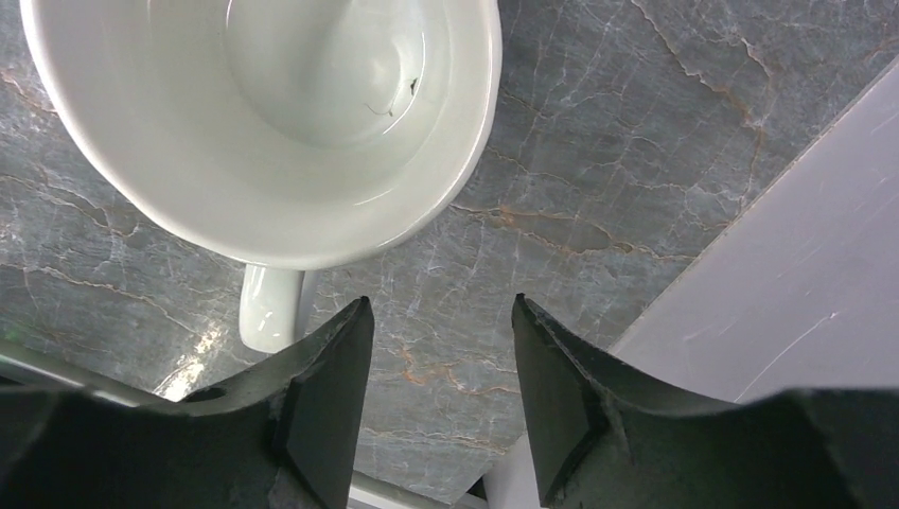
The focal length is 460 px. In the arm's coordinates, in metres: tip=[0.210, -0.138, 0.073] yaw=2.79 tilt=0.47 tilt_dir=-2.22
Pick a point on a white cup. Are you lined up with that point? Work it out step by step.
White cup: at (282, 119)
Spot straight below the gripper: (421, 230)
Error right in the image ≈ -0.052 m
Error up in the image ≈ 0.052 m
Image right, in the arm's axes = (cos(yaw), sin(yaw)) = (cos(2.79), sin(2.79)) = (-0.939, 0.344)
Image up, in the arm's axes = (-sin(yaw), cos(yaw)) = (-0.344, -0.939)
Move = error right × image right + error up × image up = -0.052 × (-0.939, 0.344) + 0.052 × (-0.344, -0.939) = (0.031, -0.067) m
Target = tip + move = (0.210, -0.138) + (0.031, -0.067) = (0.241, -0.205) m
Distance to move = √(0.031² + (-0.067)²) = 0.074 m
Lined up (within 0.02 m)? 0.074 ≥ 0.02, so no
